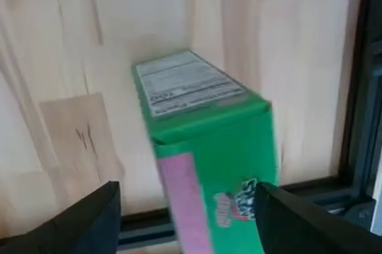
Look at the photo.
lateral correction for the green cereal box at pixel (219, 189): right
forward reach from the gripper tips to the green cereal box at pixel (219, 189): 1.1 centimetres
